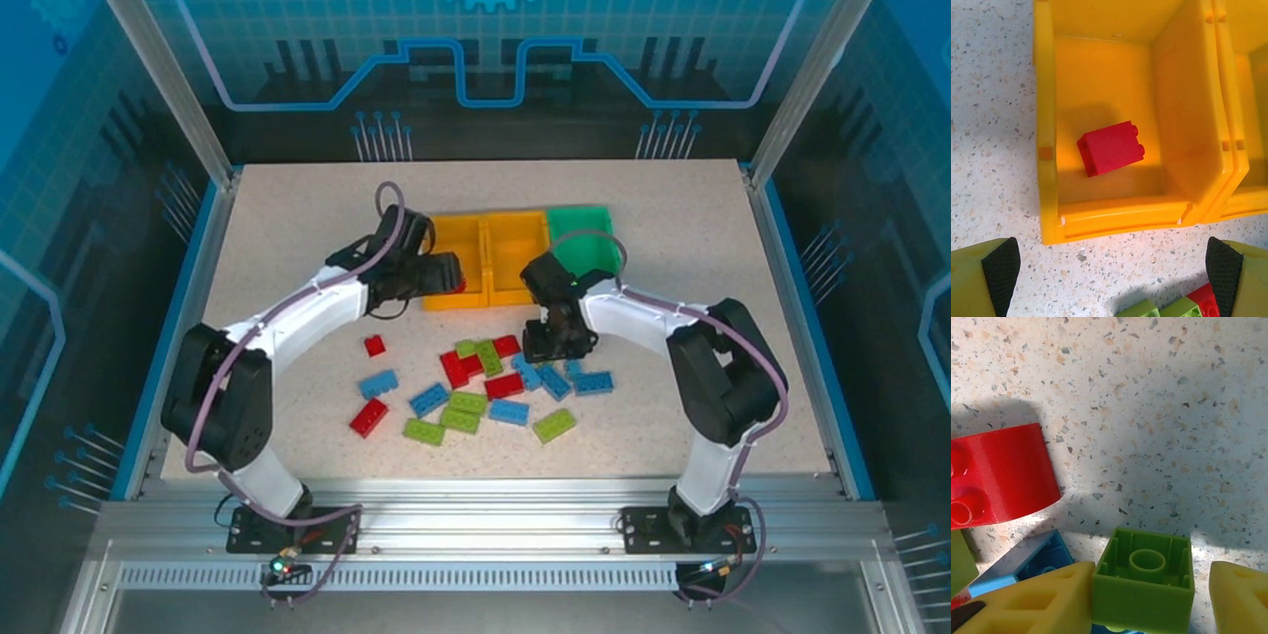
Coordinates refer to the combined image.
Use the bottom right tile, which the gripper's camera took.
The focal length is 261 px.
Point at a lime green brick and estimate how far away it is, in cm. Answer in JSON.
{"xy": [1145, 591], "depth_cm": 7.7}
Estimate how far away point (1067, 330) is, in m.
0.09
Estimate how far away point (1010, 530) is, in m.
0.12
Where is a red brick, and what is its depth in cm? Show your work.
Position in the image: (995, 475)
Edges: (982, 433), (1000, 522)
Apparent size = √((1000 − 982)² + (522 − 433)²) = 91 px
True size ≈ 3.1 cm
Distance = focal length × true size ÷ apparent size = 261 × 3.1 ÷ 91 = 8.9 cm
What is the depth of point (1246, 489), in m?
0.10
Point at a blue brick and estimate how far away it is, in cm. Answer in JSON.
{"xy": [1035, 561], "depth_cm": 10.1}
